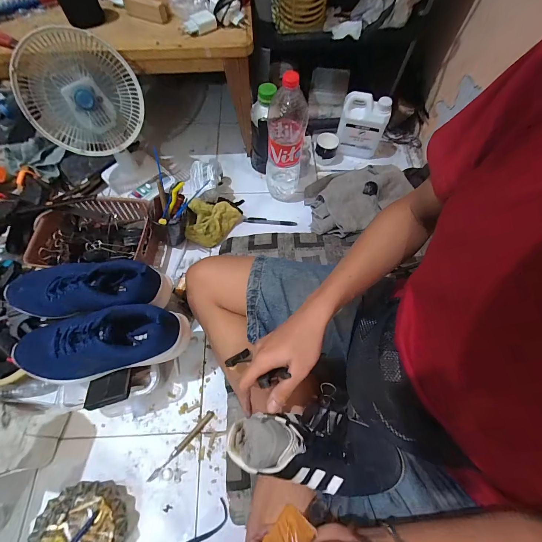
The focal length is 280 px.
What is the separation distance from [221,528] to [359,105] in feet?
3.230

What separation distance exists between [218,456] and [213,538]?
118mm

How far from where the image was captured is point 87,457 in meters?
0.543

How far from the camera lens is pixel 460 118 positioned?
1.020 ft

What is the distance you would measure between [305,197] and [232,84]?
0.345 m

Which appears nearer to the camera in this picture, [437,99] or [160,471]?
[160,471]

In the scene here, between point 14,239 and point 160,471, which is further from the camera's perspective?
point 14,239

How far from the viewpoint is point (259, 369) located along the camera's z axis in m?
0.348

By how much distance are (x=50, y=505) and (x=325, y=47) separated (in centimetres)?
108.4

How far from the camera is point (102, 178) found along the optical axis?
787mm

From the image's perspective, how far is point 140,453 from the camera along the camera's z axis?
54.6 cm

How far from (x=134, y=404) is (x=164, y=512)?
195 millimetres

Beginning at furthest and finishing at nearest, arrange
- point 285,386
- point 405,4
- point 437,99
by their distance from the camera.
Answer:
point 437,99
point 405,4
point 285,386

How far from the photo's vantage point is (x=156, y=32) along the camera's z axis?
59.3 cm

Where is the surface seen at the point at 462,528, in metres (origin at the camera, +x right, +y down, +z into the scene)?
(0.199, 0.267, 0.297)

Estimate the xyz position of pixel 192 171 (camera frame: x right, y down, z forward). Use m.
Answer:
(-0.214, -0.270, 0.772)

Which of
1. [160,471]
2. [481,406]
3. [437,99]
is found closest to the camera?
[481,406]

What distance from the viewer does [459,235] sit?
0.262 m

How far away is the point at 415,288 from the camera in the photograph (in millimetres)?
351

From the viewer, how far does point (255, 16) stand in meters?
0.680

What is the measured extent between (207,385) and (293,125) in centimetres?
61.9

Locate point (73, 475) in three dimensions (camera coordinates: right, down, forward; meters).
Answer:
(-0.365, 0.377, 0.529)

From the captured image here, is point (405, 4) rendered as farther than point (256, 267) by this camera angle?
Yes
